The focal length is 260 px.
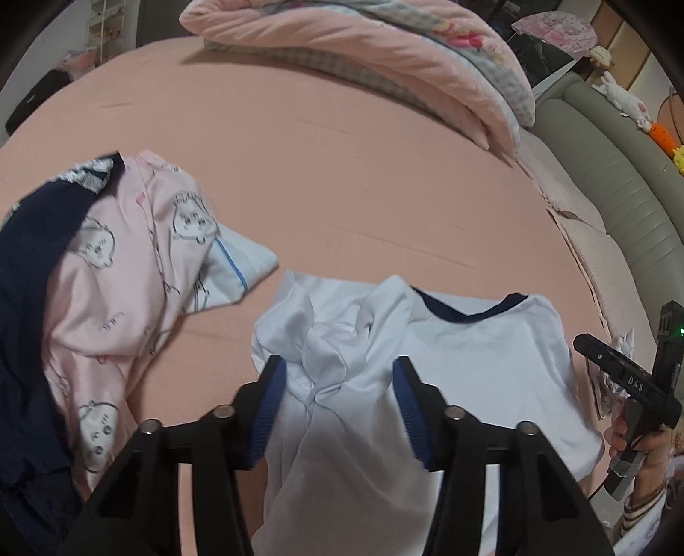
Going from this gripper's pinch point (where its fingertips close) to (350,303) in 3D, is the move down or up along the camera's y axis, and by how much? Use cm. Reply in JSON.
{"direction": "up", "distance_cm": 2.6}

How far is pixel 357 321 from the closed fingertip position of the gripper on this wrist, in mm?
24

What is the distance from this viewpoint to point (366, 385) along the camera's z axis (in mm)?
128

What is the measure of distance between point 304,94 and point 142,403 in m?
0.502

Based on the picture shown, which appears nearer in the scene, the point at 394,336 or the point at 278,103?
the point at 394,336

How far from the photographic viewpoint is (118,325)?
10.3 centimetres

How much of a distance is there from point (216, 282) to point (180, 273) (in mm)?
27

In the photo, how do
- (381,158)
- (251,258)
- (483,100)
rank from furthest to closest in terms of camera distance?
(483,100) > (381,158) > (251,258)

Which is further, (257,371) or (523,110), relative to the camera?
(523,110)

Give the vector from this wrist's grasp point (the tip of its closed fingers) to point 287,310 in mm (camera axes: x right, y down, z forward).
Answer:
(-26, -25, 5)

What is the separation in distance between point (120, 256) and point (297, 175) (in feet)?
0.629

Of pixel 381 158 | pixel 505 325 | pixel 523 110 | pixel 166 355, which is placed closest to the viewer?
pixel 166 355

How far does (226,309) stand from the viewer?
165 millimetres

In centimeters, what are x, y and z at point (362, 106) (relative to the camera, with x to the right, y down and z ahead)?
(4.7, -35.5, 41.2)

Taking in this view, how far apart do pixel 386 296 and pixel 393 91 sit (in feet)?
2.038

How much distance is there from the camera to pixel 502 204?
39.1cm

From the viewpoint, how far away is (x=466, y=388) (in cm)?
17.4

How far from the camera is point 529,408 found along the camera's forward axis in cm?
17.6

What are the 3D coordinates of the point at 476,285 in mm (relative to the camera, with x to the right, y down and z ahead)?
(151, -6, 256)

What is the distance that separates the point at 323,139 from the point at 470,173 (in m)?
0.286

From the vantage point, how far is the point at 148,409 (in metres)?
0.117

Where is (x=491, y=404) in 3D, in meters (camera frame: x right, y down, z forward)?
(0.124, 0.091, 0.171)

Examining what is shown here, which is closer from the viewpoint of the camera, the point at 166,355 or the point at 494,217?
the point at 166,355

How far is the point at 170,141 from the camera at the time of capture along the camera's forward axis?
9.00 inches

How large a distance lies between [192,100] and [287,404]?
44.8 centimetres

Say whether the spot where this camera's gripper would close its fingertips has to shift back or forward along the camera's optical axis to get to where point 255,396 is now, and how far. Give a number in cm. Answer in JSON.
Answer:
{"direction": "back", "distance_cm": 4.8}

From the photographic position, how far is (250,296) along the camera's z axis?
0.574 ft
